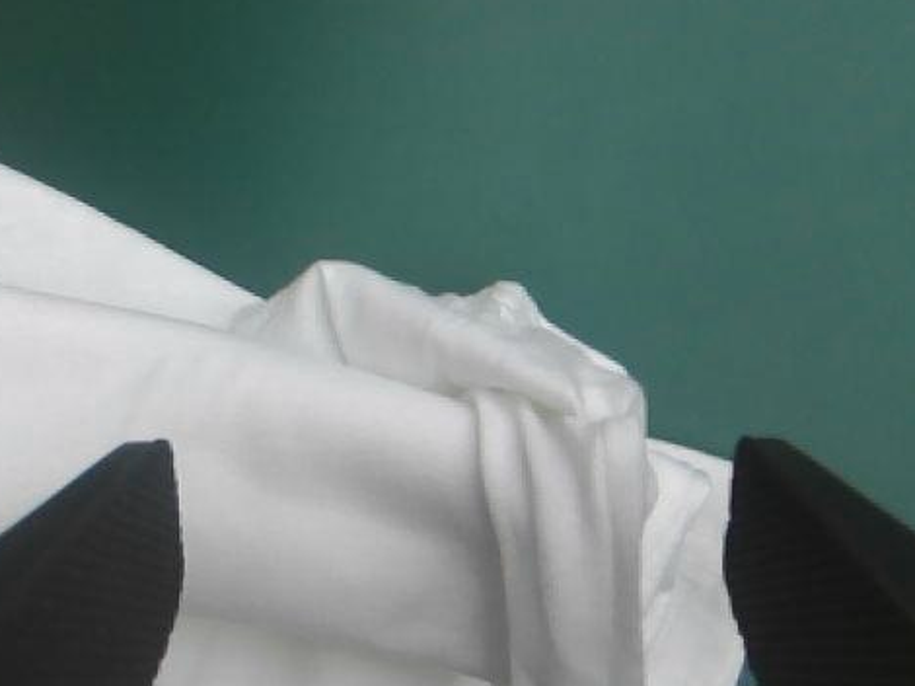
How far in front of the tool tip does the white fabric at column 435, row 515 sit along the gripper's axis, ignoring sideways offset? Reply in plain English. The white fabric at column 435, row 515: 5.5 cm.
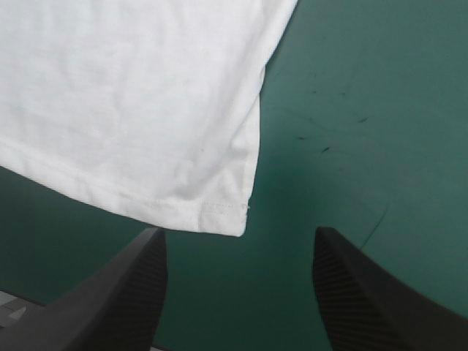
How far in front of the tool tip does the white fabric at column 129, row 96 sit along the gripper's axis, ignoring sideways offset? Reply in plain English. The white fabric at column 129, row 96: 16.3 cm.
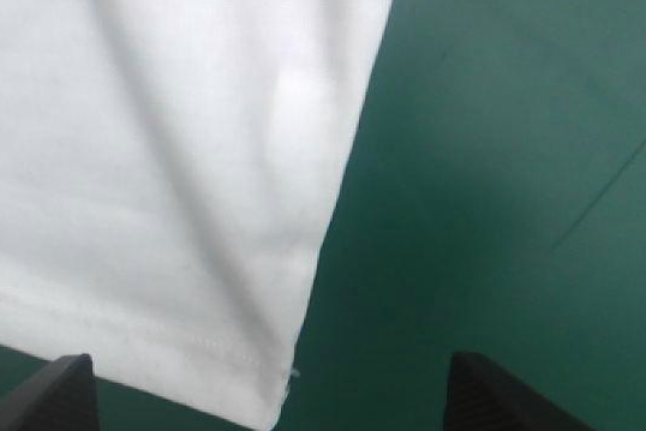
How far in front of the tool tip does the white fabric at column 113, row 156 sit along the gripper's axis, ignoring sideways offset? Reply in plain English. The white fabric at column 113, row 156: 6.5 cm.
